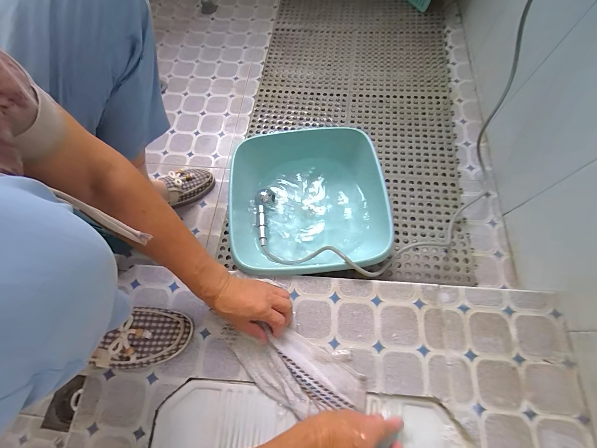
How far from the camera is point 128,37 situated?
35.5 cm

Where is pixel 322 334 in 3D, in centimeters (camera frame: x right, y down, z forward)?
(4.3, 19.4, 44.9)

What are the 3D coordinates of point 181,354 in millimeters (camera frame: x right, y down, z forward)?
(-199, 223, 441)

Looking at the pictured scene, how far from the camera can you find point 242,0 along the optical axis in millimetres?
1119

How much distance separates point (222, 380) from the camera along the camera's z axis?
428mm

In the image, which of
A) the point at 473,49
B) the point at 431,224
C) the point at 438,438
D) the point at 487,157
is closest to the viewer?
the point at 438,438

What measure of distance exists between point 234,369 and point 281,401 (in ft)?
0.302

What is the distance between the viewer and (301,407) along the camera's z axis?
0.406m

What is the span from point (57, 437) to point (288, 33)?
1.270 m

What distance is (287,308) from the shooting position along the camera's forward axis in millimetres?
420

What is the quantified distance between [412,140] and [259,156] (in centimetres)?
42.5

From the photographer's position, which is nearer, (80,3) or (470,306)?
(80,3)

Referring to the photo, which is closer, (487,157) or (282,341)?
(282,341)

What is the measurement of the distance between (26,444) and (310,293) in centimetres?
62.0

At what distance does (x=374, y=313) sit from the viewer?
17.97 inches

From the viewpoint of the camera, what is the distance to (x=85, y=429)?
404mm

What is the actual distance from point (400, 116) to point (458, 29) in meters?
0.489

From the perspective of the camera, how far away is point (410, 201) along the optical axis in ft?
2.113

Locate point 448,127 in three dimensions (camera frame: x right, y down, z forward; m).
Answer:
(0.425, -0.273, 0.727)

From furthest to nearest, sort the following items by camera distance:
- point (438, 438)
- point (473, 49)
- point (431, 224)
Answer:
point (473, 49) → point (431, 224) → point (438, 438)

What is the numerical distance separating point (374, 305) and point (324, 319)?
93mm

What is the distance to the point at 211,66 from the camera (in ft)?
2.928
